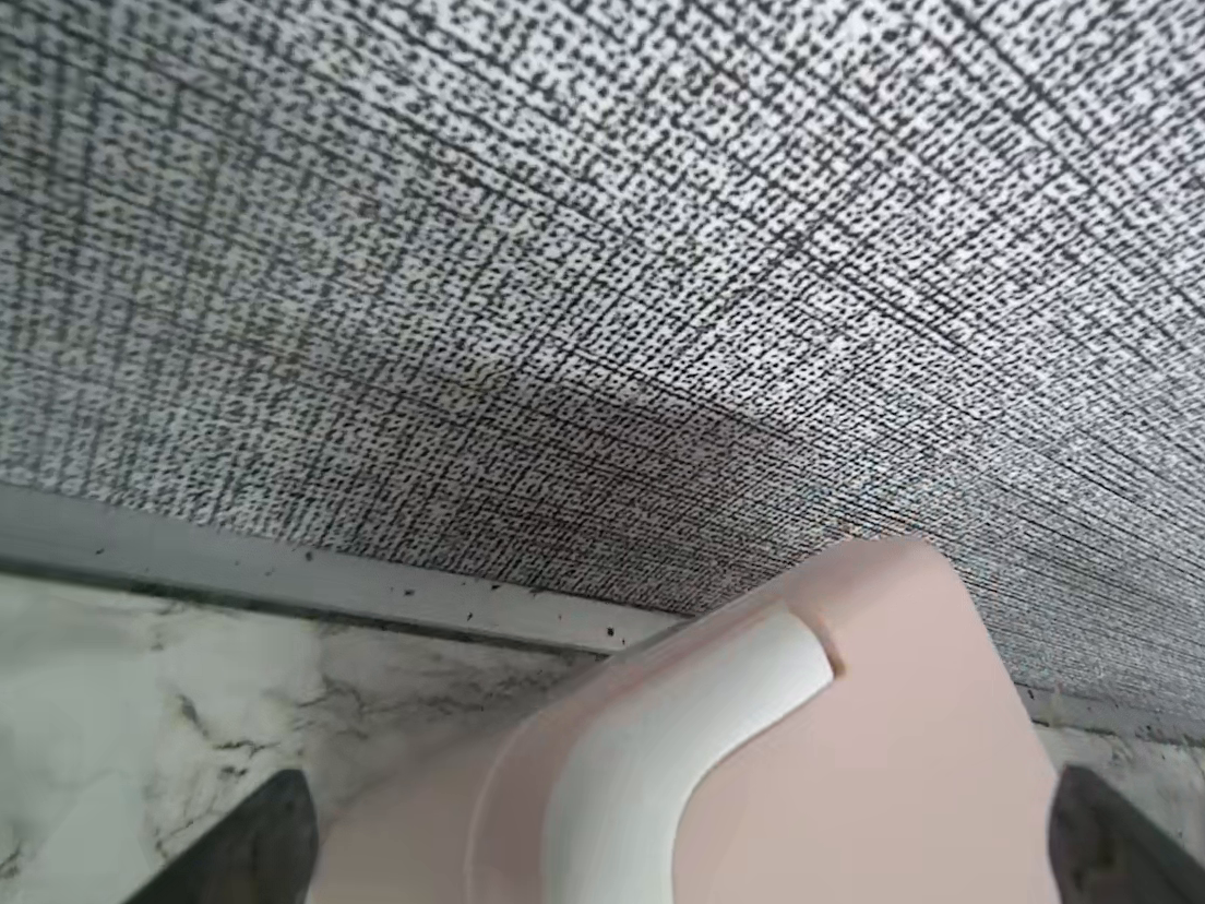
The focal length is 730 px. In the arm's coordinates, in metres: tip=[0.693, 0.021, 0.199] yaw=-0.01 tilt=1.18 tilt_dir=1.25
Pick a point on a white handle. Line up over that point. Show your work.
White handle: at (649, 799)
Going straight down, the gripper lands at: (515, 832)
Error right in the picture: about 0.019 m
Error up in the picture: about 0.005 m
Picture right, in the arm's axes = (cos(yaw), sin(yaw)) = (cos(-0.01), sin(-0.01)) = (1.000, -0.010)
Picture up, in the arm's axes = (-sin(yaw), cos(yaw)) = (0.010, 1.000)
Move = error right * picture right + error up * picture up = 0.019 * (1.000, -0.010) + 0.005 * (0.010, 1.000) = (0.019, 0.005) m
New position = tip + move = (0.693, 0.021) + (0.019, 0.005) = (0.712, 0.026) m
Distance to move = sqrt(0.019^2 + 0.005^2) = 0.01965 m
Lined up to begin with (within 0.02 m)? 0.01965 < 0.02, so yes
